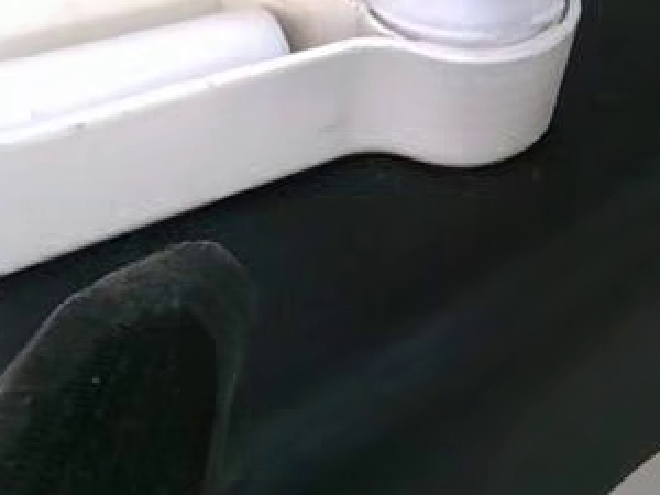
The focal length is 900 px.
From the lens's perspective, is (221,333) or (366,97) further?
(366,97)

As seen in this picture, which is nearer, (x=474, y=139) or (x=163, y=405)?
(x=163, y=405)

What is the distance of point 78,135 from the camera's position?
0.673ft

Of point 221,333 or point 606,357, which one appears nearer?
point 221,333

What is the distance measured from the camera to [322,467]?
19.3 cm

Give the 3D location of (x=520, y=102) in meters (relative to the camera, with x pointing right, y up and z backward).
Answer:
(0.046, 0.035, -0.214)

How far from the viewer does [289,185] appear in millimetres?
234

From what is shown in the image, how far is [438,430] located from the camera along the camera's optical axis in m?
0.204

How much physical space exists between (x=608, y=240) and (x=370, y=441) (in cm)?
7.8

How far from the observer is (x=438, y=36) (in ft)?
0.663

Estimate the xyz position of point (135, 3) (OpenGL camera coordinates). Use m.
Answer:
(-0.050, 0.063, -0.238)

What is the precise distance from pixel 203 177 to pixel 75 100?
0.033 meters

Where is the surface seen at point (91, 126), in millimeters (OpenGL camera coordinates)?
(-51, 26, -204)

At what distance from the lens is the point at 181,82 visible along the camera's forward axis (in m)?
0.204

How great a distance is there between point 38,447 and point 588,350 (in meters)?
0.176

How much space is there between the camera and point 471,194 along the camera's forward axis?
0.757ft

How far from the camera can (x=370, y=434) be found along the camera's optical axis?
0.197 m

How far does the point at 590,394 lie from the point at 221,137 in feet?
0.373

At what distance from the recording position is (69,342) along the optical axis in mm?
78

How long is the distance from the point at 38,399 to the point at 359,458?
130mm
